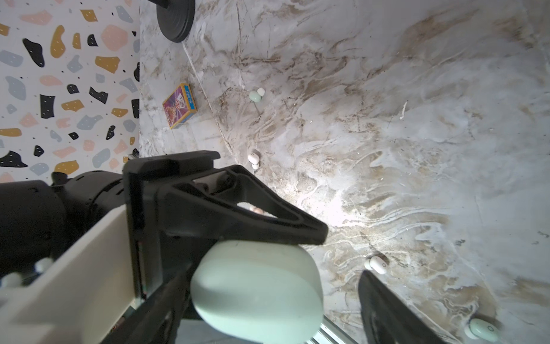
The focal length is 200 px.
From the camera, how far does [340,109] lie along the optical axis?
263mm

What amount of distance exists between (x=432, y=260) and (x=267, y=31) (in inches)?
14.15

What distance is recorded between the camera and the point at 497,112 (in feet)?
0.613

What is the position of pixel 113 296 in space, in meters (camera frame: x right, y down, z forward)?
(-0.075, 0.054, 0.093)

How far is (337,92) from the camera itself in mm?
261

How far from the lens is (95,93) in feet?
1.732

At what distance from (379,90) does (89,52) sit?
2.187 ft

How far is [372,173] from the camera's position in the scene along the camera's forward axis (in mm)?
255

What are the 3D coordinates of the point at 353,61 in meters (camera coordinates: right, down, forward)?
(0.096, -0.126, 0.245)

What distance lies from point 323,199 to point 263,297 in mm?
228

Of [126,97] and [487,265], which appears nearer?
[487,265]

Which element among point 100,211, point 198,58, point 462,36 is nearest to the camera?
point 100,211

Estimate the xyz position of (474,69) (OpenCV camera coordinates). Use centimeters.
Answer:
(18.9, -9.1, 19.0)

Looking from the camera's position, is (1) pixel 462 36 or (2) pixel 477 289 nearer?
(1) pixel 462 36

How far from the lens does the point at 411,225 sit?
0.241 metres

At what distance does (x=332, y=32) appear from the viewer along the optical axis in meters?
0.252

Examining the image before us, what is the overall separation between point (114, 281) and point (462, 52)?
315 mm

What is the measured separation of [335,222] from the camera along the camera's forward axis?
294mm

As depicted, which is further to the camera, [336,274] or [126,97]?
[126,97]

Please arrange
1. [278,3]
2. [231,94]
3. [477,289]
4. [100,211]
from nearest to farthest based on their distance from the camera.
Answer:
[100,211] < [477,289] < [278,3] < [231,94]

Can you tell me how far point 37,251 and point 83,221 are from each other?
2.9 cm

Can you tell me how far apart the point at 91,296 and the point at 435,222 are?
0.293m

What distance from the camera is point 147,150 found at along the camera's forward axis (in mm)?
580
